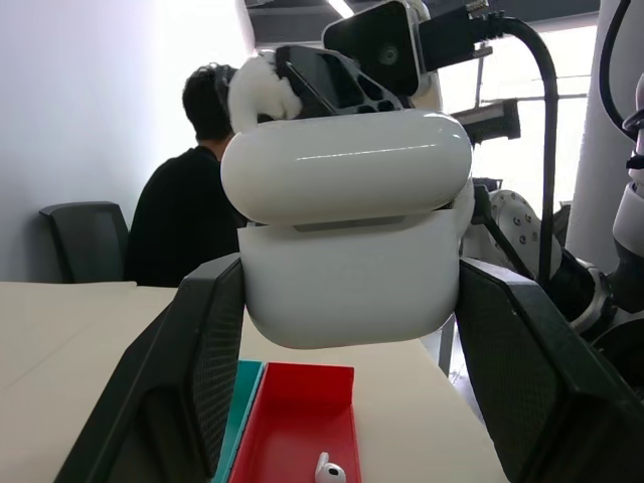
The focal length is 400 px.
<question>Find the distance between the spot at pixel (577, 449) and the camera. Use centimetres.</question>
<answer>The spot at pixel (577, 449) sits about 6.0 cm away.</answer>
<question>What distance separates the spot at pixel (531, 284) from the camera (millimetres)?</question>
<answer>The camera is 76 mm from the spot at pixel (531, 284).</answer>
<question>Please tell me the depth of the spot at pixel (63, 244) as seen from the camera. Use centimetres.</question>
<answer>I'd estimate 103.6 cm.</answer>
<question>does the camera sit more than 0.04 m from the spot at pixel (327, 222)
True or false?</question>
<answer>true</answer>
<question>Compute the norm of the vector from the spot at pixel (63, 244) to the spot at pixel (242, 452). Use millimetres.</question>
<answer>About 983 mm.</answer>
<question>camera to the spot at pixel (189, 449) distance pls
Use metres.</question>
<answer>It's about 0.064 m away.</answer>
